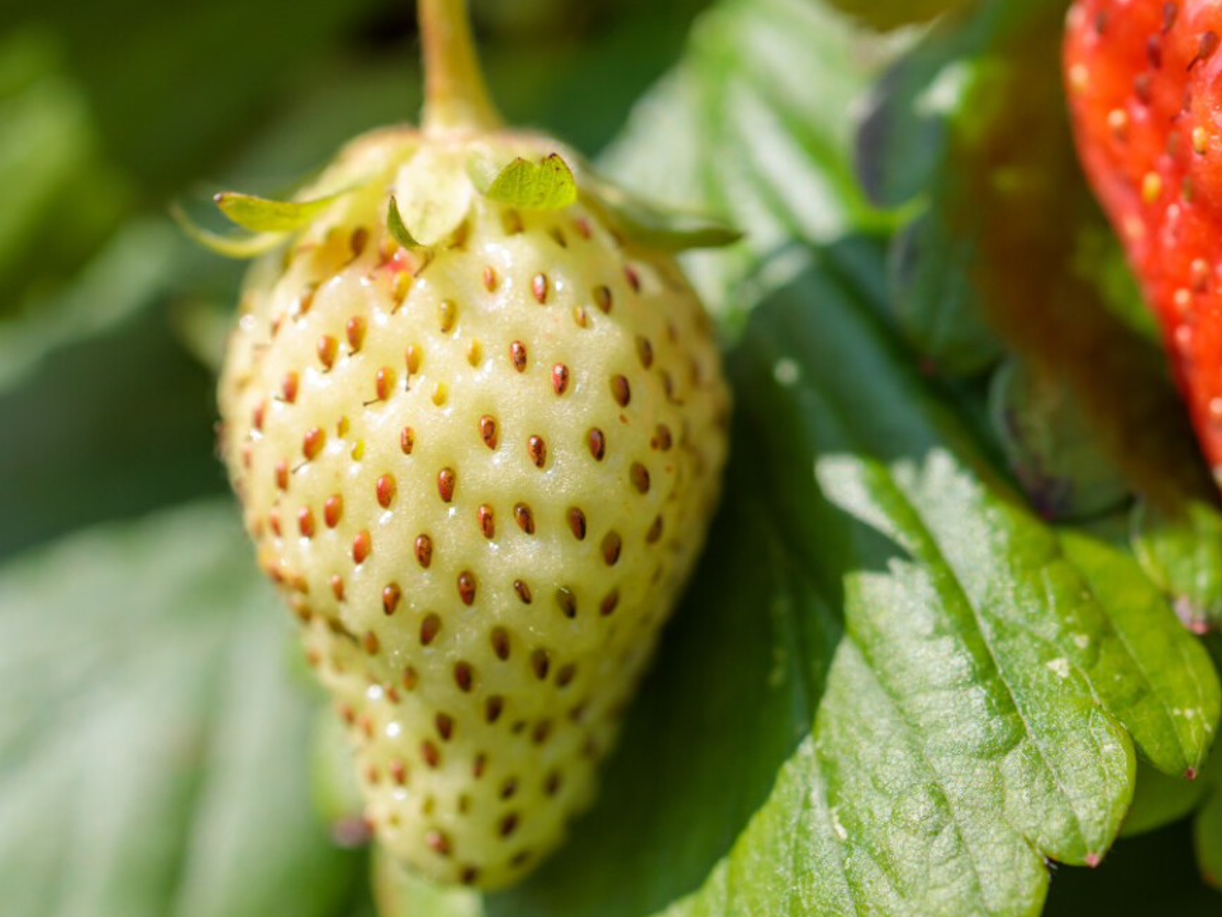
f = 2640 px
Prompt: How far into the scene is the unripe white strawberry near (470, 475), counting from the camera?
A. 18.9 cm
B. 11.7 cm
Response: B

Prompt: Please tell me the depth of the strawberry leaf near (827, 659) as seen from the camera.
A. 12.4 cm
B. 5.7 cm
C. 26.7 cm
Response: A

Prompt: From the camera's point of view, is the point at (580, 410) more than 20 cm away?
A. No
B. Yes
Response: A

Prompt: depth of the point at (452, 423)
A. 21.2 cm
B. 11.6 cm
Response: B

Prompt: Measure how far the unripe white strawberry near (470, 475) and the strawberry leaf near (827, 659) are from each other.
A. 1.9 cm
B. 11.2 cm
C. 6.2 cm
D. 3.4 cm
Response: A

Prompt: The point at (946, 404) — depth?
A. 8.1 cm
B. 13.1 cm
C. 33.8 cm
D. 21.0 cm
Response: B

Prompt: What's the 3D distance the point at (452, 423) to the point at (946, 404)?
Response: 2.6 cm

